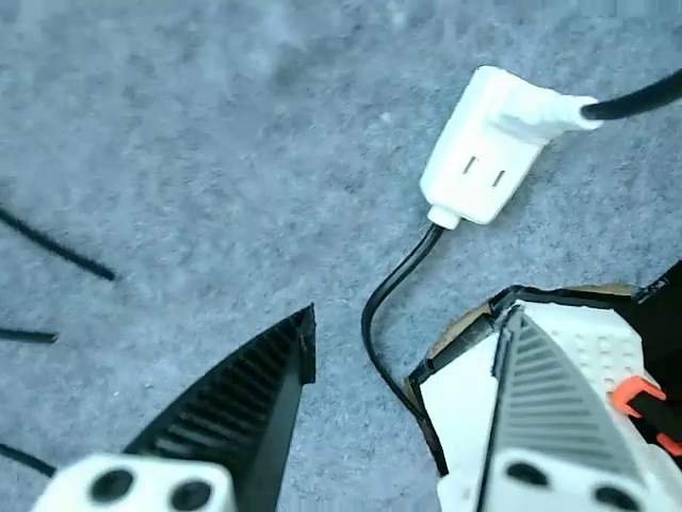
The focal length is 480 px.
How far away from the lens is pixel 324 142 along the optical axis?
0.579 ft

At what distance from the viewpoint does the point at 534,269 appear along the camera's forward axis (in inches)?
8.07

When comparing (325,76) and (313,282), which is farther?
(313,282)

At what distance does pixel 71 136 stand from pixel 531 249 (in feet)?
0.596

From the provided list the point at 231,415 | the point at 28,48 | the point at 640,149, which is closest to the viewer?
the point at 231,415

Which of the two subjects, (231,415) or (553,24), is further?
(553,24)

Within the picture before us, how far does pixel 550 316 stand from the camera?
8.11 inches

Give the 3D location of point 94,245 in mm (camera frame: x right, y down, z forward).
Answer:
(-98, -4, 193)

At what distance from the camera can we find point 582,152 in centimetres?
18.2

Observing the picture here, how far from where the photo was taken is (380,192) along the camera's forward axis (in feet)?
0.612

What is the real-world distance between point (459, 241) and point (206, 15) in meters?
0.124

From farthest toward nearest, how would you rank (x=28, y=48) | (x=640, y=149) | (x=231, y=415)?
(x=640, y=149) → (x=28, y=48) → (x=231, y=415)

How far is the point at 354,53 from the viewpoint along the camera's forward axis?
0.535ft

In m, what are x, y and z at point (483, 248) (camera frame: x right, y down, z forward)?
(0.059, -0.003, 0.199)

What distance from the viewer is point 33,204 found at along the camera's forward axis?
184mm

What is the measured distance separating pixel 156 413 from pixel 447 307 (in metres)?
0.150

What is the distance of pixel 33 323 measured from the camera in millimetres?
209

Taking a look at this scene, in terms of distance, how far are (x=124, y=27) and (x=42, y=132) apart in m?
0.049

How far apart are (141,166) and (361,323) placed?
0.360 ft

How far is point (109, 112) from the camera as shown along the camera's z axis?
16.9cm

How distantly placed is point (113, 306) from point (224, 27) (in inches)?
4.84

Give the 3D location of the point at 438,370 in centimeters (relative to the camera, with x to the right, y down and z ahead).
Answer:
(4.4, 5.2, 21.7)

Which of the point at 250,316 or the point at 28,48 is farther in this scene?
the point at 250,316
